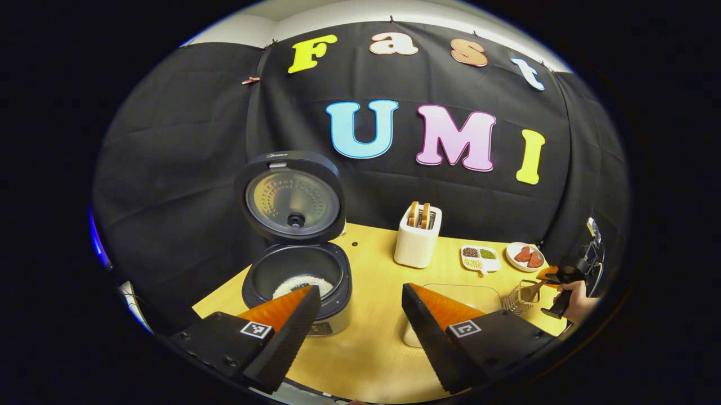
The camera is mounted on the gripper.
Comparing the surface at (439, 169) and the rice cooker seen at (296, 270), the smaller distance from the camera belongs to the rice cooker seen at (296, 270).
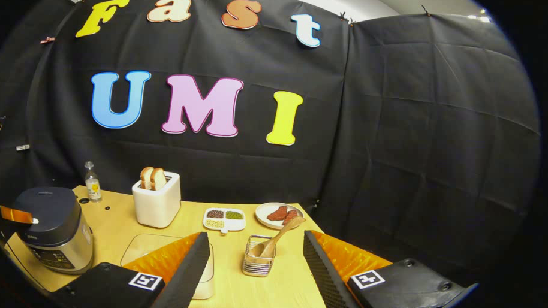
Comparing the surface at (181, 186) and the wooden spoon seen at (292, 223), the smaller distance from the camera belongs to the wooden spoon seen at (292, 223).
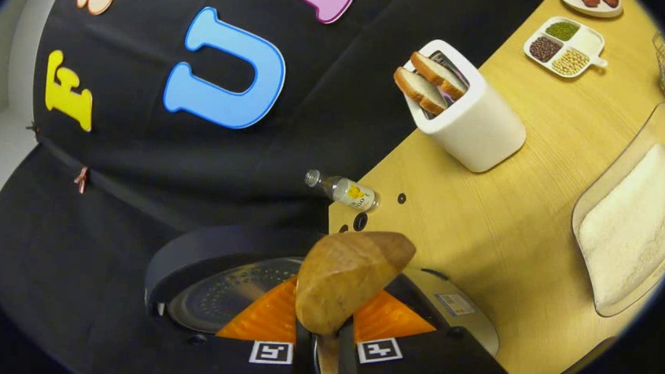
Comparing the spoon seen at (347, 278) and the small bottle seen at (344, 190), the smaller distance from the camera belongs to the spoon.
